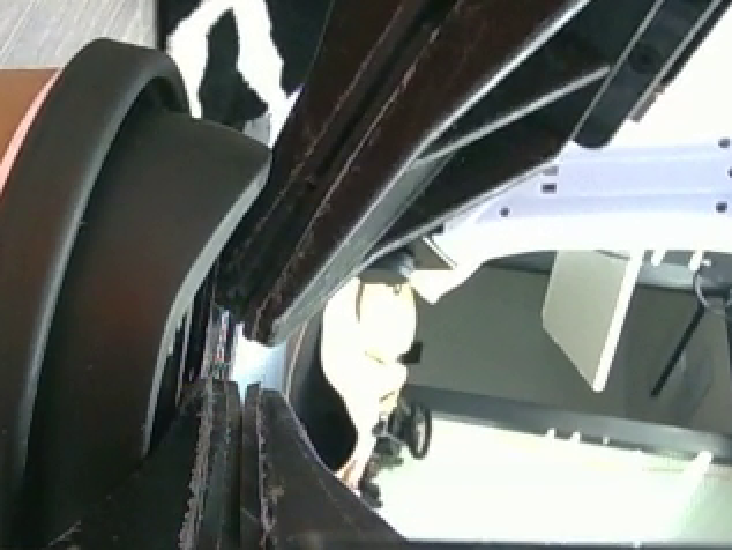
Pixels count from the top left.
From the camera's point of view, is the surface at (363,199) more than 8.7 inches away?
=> no
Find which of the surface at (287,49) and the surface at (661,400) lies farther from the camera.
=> the surface at (661,400)
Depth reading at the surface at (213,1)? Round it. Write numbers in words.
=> sixteen inches
